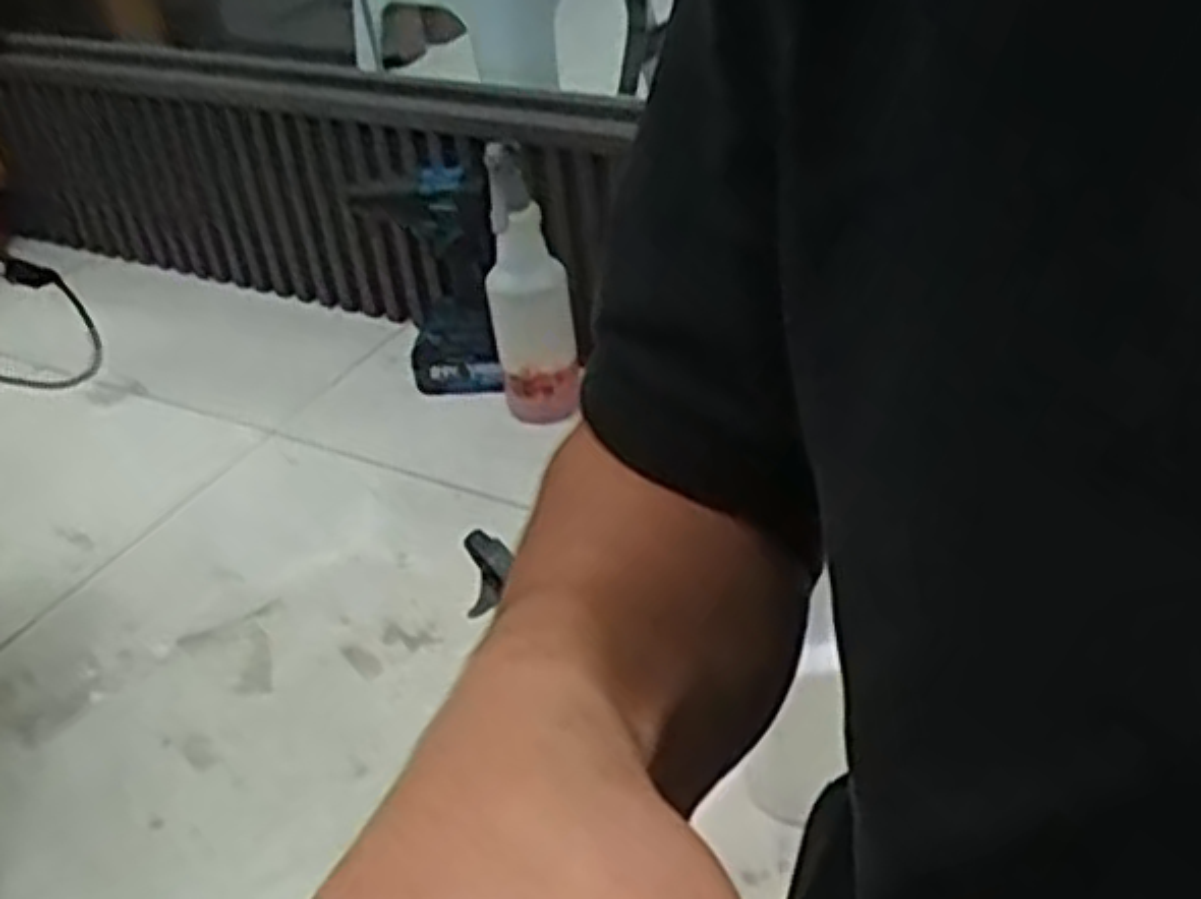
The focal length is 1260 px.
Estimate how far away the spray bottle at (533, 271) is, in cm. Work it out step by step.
Edges: (505, 141), (546, 424)
True span ~ 29.1 cm
Span in the image = sqrt((546 - 505)**2 + (424 - 141)**2) = 286 px
Distance from the camera = focal length * true span / span in the image = 1260 * 29.1 / 286 = 128.2 cm
